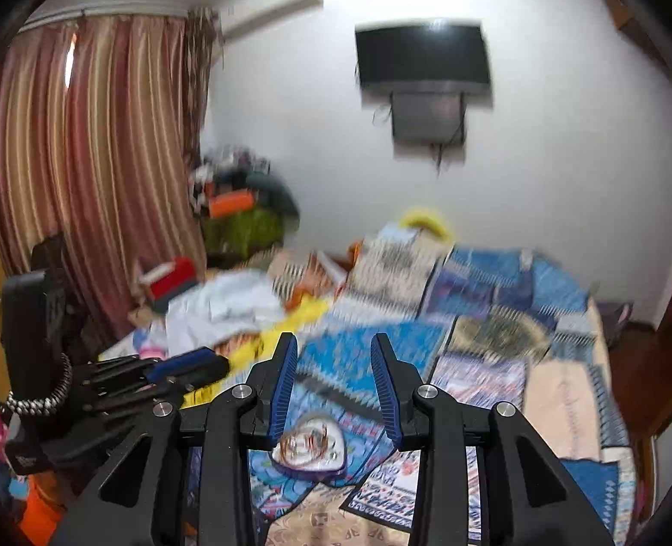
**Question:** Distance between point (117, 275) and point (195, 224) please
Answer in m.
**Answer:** Straight line: 0.670 m.

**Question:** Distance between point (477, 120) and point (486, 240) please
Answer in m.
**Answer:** Straight line: 0.692 m.

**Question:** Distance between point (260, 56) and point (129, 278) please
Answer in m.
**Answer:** Straight line: 1.812 m.

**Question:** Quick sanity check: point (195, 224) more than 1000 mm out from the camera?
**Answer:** Yes

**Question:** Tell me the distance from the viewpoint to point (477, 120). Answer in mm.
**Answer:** About 1098 mm.

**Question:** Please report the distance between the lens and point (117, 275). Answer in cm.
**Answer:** About 124.0 cm from the camera.

